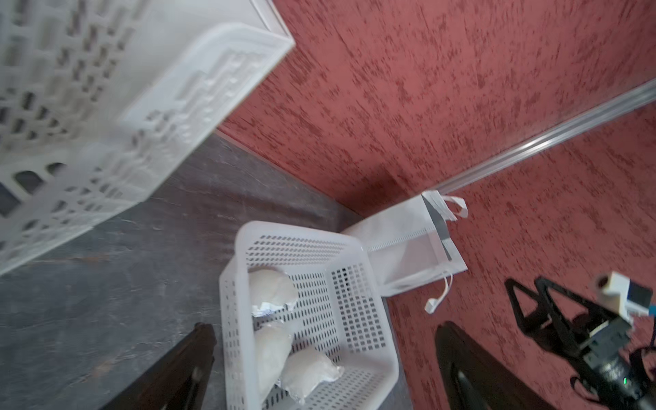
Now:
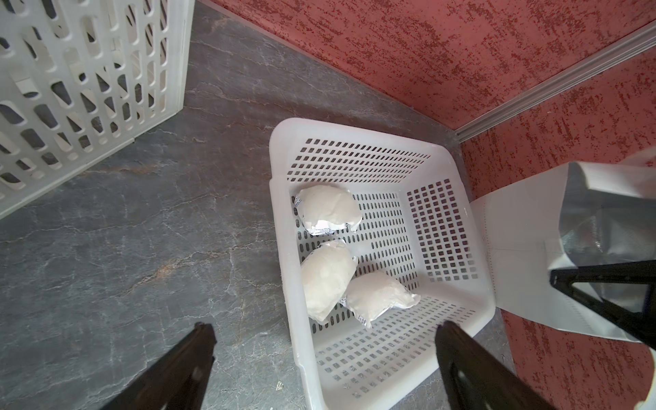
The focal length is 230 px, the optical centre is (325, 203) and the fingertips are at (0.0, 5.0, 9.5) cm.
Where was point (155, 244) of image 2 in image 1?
[96, 337]
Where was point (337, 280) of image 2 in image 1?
[276, 360]
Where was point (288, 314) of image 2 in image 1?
[234, 401]
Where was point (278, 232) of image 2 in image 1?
[240, 322]
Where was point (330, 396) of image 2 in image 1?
out of view
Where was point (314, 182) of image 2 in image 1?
[258, 266]
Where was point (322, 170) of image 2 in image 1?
[267, 257]
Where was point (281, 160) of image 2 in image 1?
[243, 255]
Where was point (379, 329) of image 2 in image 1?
[310, 406]
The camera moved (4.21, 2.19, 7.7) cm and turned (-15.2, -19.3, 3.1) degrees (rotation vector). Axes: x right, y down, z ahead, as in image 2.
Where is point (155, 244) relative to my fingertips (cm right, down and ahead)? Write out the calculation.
Match in image 1: (96, 337)
Lens distortion: small
With the camera's turn undone = (96, 337) rotated by (15.2, 19.3, -3.1) degrees = (232, 253)
Disparity in x = 232 - 155 = 77 px
Pixels from centre = 232 - 325 = -93 px
Depth = (focal length * move right - pixels from centre * move ahead) / disparity = (230 * 4.21 - (-93) * 7.7) / 77 = (968.3 - (-716.1)) / 77 = 1684.4 / 77 = 21.9 cm
Right of the camera ~ -16.2 cm
Down from the camera ~ 3.6 cm
From the fingertips = (right, down, depth) - fingertips = (-16.2, 3.6, 21.9) - (0.0, 5.0, 9.5) = (-16.2, -1.4, 12.4) cm
If I closed now, would that point be between the fingertips? no
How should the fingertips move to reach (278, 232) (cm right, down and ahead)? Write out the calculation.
Match in image 1: (240, 322)
Lens distortion: small
With the camera's turn undone = (240, 322) rotated by (15.2, 19.3, -3.1) degrees = (329, 250)
Disparity in x = 329 - 278 = 51 px
Pixels from centre = 329 - 325 = 4 px
Depth = (focal length * move right - pixels from centre * move ahead) / disparity = (230 * 4.21 - 4 * 7.7) / 51 = (968.3 - 30.8) / 51 = 937.5 / 51 = 18.4 cm
Right of the camera ~ -3.7 cm
Down from the camera ~ 2.1 cm
From the fingertips = (right, down, depth) - fingertips = (-3.7, 2.1, 18.4) - (0.0, 5.0, 9.5) = (-3.7, -2.9, 8.9) cm
If I closed now, would that point be between the fingertips? no
